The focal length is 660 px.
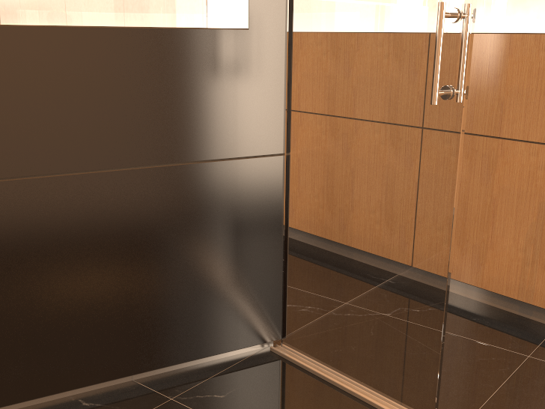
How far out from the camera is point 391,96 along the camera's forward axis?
7.88ft

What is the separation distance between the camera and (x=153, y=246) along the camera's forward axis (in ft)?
8.77

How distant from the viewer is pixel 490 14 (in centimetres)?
339

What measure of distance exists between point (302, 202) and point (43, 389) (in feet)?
4.24

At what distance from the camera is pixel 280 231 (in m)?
2.97

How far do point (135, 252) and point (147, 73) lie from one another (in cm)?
70

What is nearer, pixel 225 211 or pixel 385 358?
pixel 385 358

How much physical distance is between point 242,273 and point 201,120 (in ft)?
2.30

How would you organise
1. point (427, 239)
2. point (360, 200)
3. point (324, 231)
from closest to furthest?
point (427, 239), point (360, 200), point (324, 231)

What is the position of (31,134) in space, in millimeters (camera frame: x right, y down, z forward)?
(-851, -246, 2344)

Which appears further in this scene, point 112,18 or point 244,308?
point 244,308

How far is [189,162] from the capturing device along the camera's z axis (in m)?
2.68

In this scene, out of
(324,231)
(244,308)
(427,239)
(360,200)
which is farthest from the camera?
(244,308)

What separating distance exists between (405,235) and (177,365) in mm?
1188

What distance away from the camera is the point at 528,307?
351 cm

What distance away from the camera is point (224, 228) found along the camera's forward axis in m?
2.82

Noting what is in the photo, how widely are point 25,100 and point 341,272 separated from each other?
137 cm

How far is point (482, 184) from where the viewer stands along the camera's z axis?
11.7ft

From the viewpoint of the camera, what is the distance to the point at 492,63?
11.2ft

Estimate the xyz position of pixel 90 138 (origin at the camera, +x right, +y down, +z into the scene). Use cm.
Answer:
(-67, -24, 245)

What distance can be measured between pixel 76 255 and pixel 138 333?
1.45 feet

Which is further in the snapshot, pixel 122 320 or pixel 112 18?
pixel 122 320

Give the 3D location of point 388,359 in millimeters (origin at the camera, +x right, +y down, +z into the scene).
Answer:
(457, 614, 2603)
